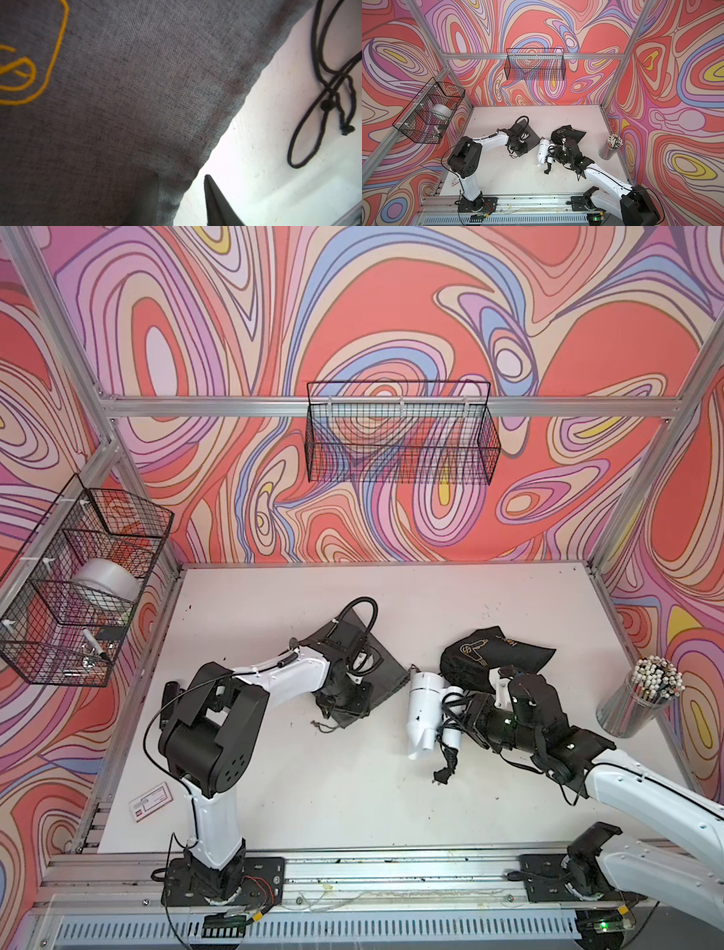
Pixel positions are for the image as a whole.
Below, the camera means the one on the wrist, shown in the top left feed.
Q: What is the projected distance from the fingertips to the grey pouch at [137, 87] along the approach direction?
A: 1.4 cm forward.
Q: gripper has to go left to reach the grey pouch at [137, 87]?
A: yes
